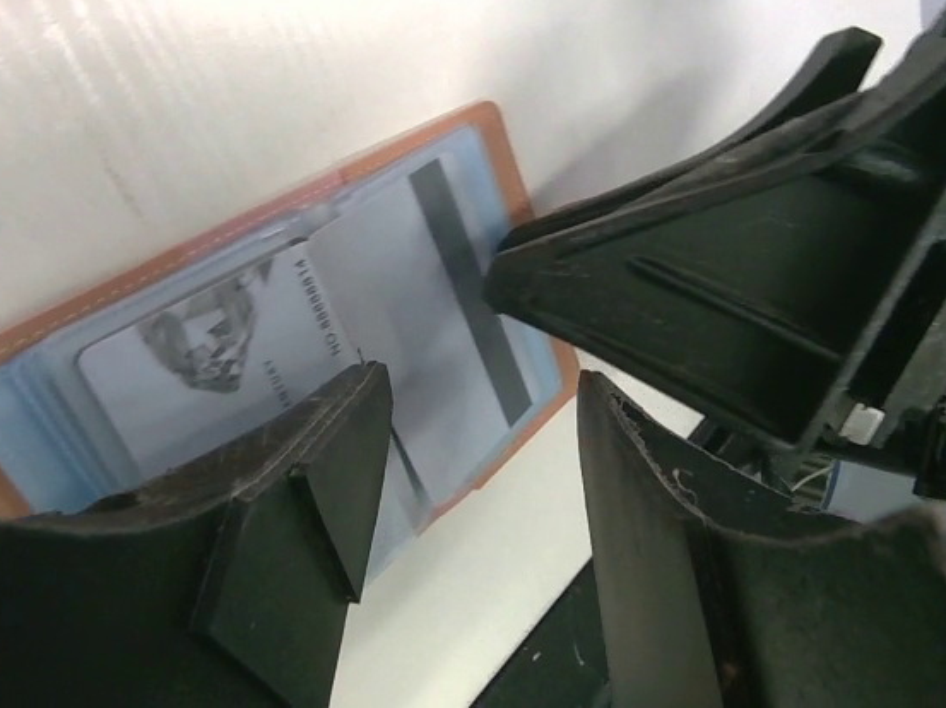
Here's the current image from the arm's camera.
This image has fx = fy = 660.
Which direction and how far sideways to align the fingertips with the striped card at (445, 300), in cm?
1.1 centimeters to the left.
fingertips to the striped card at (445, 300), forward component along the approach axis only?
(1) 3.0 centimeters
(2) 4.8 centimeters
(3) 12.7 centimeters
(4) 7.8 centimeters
(1)
